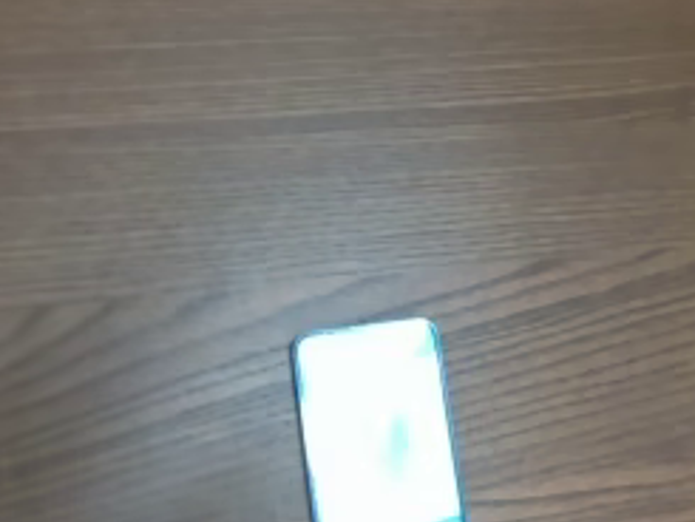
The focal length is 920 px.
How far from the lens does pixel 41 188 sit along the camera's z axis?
0.48 metres

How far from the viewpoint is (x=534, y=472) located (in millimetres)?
492

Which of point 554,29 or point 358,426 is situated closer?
point 358,426

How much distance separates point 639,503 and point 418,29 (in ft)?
0.98

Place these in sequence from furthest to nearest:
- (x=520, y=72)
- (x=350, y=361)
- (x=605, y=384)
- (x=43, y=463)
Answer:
1. (x=520, y=72)
2. (x=605, y=384)
3. (x=350, y=361)
4. (x=43, y=463)

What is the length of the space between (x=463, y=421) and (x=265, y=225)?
0.486ft

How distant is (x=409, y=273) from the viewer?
50.5cm

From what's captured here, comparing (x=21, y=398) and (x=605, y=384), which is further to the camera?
(x=605, y=384)

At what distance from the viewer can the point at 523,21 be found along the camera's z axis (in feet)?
1.82

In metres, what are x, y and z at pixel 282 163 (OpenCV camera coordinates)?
(-0.034, -0.053, 0.505)

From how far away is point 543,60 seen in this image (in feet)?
1.81

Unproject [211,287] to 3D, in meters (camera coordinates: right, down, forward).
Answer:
(-0.068, 0.013, 0.483)

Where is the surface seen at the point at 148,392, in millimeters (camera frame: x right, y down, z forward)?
(-95, 64, 466)

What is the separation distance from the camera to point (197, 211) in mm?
491

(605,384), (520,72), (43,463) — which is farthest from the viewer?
(520,72)

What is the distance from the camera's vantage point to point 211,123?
0.50 metres

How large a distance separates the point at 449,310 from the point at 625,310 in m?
0.11

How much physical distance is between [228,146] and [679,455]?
0.30 meters

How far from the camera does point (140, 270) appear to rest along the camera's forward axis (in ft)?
1.57

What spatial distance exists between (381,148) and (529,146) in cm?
9.0

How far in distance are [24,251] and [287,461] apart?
16.6 centimetres

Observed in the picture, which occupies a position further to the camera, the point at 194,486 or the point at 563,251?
the point at 563,251

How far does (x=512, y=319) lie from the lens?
20.07 inches
